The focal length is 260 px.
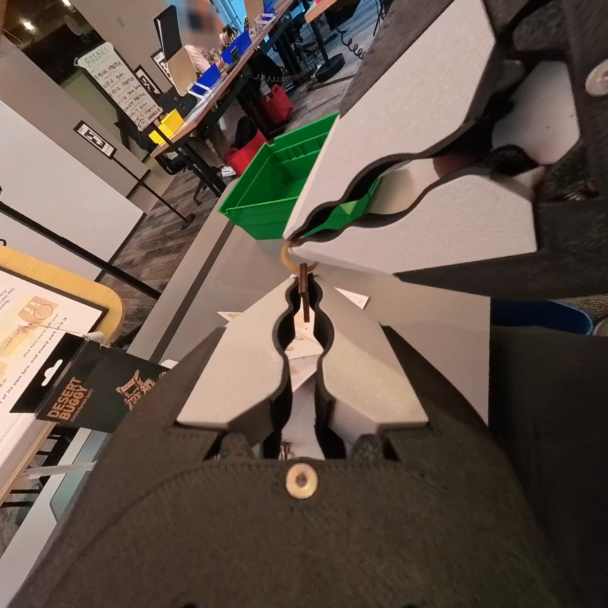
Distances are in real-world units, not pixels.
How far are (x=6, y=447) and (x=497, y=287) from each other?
0.460 metres

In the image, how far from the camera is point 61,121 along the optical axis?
4.800m

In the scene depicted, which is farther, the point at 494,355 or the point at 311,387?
the point at 311,387

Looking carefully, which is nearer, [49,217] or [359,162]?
[359,162]

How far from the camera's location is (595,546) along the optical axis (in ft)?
0.538

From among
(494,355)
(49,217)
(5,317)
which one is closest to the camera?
(494,355)

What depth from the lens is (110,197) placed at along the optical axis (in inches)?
158.66

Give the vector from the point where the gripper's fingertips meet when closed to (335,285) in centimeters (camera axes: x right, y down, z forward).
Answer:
(4.8, -1.3, 23.6)

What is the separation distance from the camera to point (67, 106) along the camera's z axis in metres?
4.892

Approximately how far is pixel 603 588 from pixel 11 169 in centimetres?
520.2

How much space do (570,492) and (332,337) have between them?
0.774 ft

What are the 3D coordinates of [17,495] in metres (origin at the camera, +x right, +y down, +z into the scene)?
(-1.978, 1.320, 1.760)

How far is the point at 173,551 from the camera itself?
41mm

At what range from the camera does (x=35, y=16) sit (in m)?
4.537

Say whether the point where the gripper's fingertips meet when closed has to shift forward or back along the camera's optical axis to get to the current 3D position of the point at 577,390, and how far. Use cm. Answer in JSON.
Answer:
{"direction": "forward", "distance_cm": 6.0}

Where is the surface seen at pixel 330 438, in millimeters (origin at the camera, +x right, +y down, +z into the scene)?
(29, 146, 276)

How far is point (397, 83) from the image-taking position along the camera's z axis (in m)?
0.070

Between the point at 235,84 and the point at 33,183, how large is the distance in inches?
121.96

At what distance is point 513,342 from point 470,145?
0.835 feet

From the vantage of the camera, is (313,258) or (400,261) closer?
(400,261)

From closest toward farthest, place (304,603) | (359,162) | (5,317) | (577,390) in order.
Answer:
1. (304,603)
2. (359,162)
3. (577,390)
4. (5,317)

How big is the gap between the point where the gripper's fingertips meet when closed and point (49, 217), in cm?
487.8

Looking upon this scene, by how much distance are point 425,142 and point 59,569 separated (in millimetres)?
120

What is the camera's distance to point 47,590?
0.040 m

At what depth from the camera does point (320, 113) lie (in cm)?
262.9

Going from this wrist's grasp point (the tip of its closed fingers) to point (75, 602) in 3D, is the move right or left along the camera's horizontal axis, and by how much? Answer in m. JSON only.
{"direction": "left", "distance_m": 0.033}

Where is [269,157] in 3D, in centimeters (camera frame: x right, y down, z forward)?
(-8.0, -33.8, 59.0)
